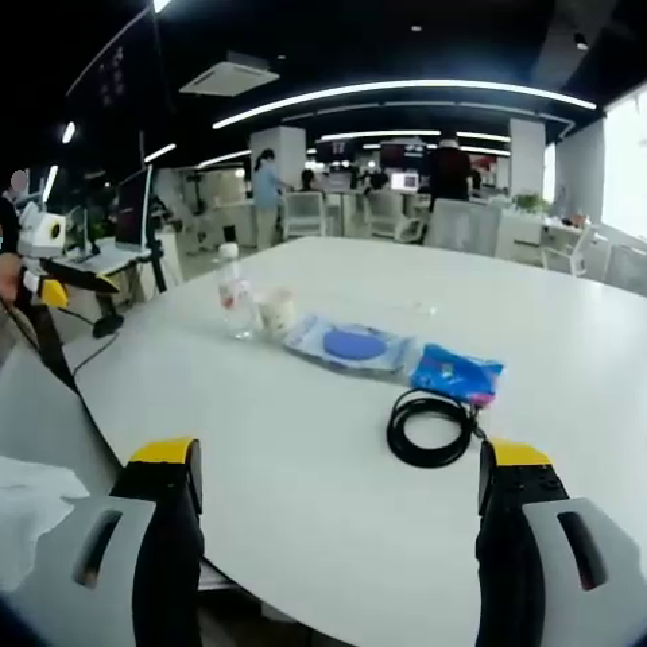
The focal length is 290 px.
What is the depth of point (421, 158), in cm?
310.1
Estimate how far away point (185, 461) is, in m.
0.080
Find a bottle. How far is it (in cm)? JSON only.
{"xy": [235, 290], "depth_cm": 48.6}
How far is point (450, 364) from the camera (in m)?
0.403
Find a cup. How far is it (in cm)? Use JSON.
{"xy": [278, 310], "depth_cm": 48.1}
